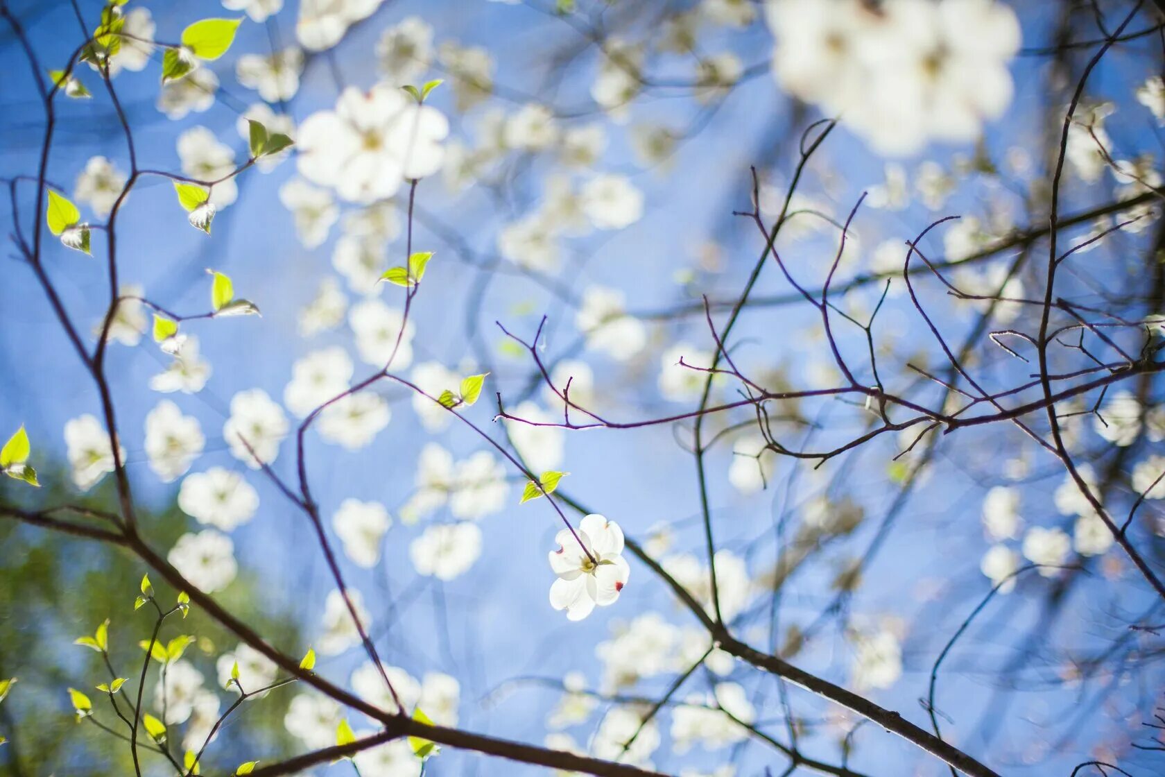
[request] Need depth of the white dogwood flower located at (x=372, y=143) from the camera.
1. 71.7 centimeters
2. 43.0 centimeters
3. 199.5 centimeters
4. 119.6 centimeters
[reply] 2
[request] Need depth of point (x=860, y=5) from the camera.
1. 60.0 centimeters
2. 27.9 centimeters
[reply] 2
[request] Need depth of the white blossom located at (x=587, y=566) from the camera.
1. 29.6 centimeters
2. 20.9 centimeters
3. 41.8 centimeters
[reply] 3
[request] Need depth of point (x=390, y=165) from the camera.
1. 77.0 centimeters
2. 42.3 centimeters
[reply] 2
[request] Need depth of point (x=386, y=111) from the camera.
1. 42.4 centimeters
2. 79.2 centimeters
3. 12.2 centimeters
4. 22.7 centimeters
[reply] 1
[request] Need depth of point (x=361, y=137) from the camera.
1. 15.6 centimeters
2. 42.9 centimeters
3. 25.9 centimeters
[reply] 2
